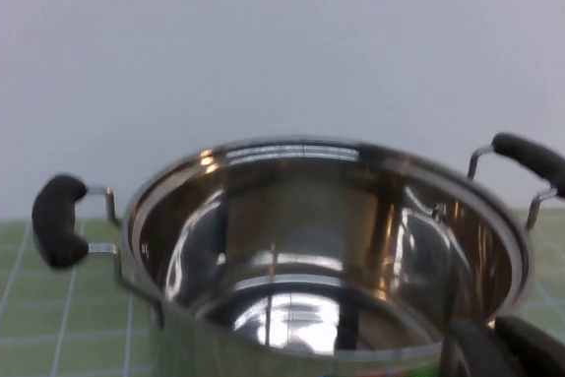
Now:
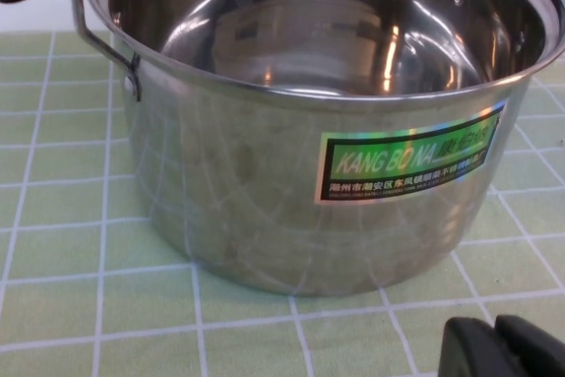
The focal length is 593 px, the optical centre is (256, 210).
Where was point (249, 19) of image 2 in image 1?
[257, 219]
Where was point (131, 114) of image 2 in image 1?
[153, 332]
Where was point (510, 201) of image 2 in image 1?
out of view
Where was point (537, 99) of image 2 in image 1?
hidden
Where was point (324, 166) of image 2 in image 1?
out of view
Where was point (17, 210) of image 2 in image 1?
out of view
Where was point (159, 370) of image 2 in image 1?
out of view
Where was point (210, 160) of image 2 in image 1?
out of view
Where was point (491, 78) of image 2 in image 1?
[471, 288]
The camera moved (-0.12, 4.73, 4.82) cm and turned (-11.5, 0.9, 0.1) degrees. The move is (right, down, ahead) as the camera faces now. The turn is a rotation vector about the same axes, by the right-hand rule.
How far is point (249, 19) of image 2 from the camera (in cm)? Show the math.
In image 1: (257, 219)
Lens distortion: small
Corrected for the turn = (257, 219) rotated by (11.5, -0.9, -0.1) degrees = (248, 99)
Disparity in y = 99 − 19 = 80 px
Pixels from centre = 99 − 210 = -111 px
Depth = (focal length × move down − pixels from centre × move ahead) / disparity = (593 × 4.73 − (-111) × 4.82) / 80 = (2804.89 − (-535.02)) / 80 = 3339.91 / 80 = 41.7 cm
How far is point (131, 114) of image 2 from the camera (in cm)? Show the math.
In image 1: (153, 332)
Lens distortion: small
Corrected for the turn = (153, 332) rotated by (11.5, -0.9, -0.1) degrees = (146, 212)
Disparity in y = 212 − 114 = 98 px
Pixels from centre = 212 − 210 = 2 px
Depth = (focal length × move down − pixels from centre × move ahead) / disparity = (593 × 4.73 − 2 × 4.82) / 98 = (2804.89 − 9.64) / 98 = 2795.25 / 98 = 28.5 cm
